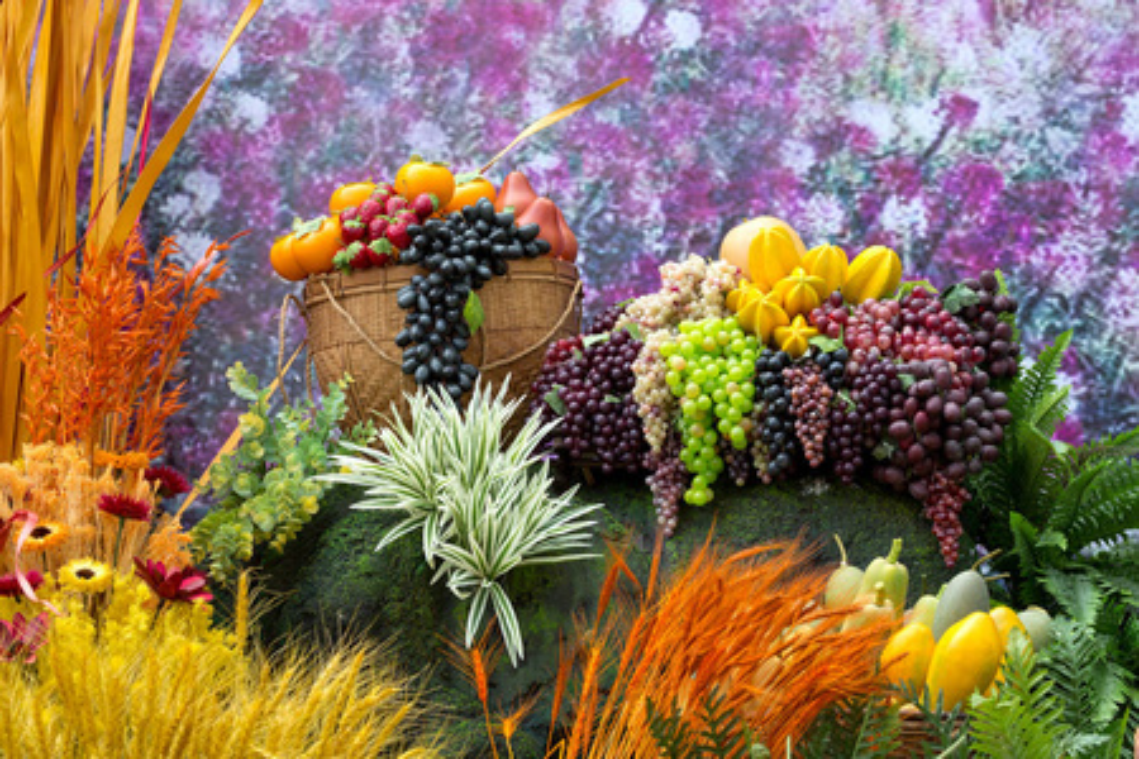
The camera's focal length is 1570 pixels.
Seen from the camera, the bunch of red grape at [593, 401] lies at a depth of 2.11 m.
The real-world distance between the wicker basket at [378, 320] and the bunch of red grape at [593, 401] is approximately 0.38 m.
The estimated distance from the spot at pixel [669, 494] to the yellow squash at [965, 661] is 0.55 m.
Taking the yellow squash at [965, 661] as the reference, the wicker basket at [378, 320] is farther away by 0.69 m.
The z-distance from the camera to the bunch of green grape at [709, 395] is 2.03 m.
